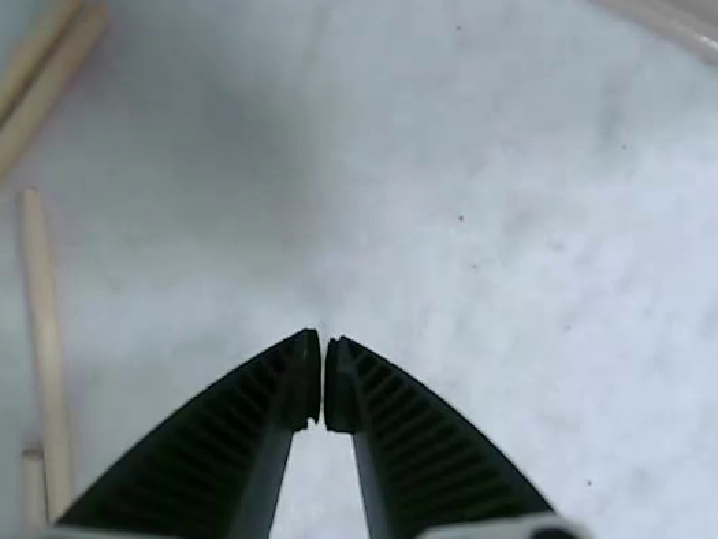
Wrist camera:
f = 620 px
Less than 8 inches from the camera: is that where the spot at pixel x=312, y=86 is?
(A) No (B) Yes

B

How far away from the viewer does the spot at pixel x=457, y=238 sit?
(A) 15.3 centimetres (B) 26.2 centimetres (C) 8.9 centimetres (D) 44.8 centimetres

A

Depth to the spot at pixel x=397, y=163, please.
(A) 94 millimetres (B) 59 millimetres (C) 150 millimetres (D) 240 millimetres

C

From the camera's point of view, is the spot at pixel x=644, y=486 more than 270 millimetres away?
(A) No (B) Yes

A

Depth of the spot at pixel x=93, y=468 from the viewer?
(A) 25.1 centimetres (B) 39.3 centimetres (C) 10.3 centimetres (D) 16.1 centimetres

D

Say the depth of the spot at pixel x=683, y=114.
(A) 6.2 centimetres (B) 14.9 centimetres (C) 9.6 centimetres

B

